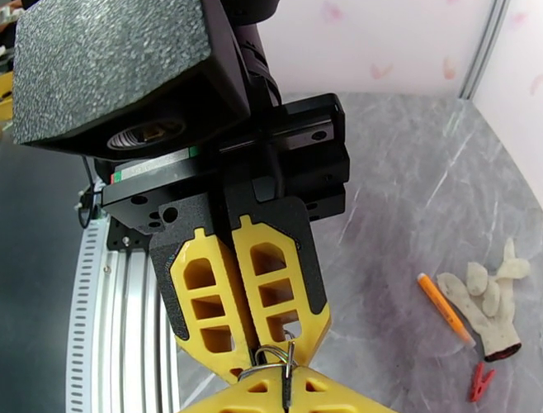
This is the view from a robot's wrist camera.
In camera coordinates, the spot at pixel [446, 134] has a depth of 26 inches.
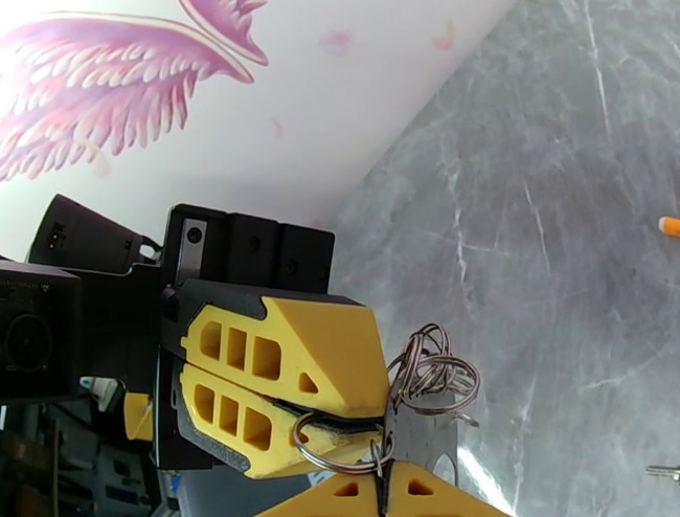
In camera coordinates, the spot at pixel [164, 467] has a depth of 6 inches.
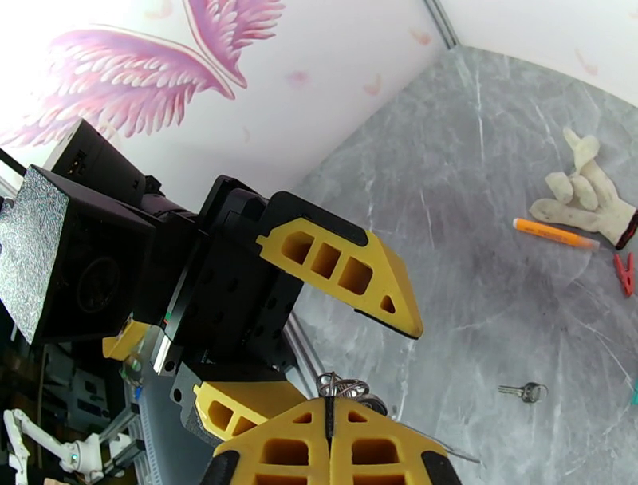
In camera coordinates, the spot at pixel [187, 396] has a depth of 5 inches.
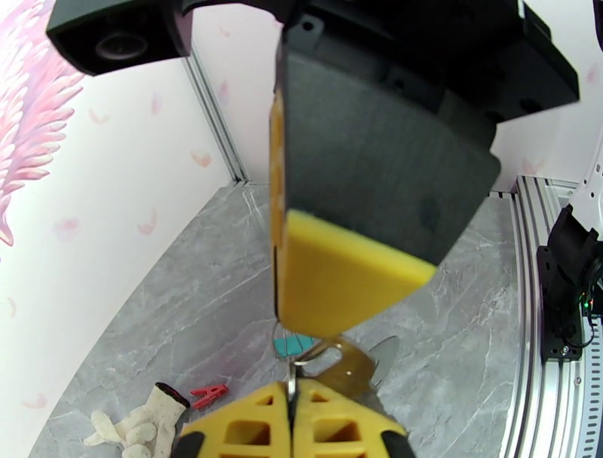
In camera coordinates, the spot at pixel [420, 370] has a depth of 13 inches.
